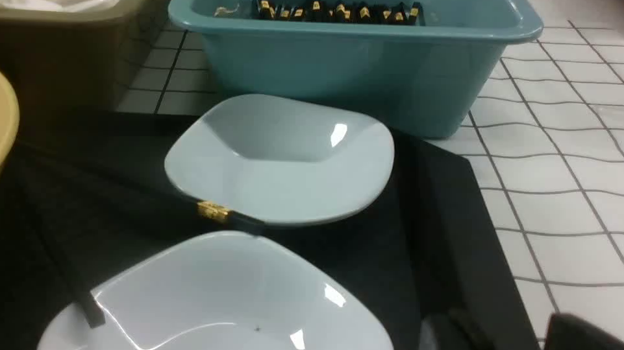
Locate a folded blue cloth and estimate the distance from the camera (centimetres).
Can't see any folded blue cloth.
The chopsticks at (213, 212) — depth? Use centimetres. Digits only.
29.7
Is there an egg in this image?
No.
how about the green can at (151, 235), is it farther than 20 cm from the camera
Green can not visible.
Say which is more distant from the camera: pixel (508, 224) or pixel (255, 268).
pixel (508, 224)
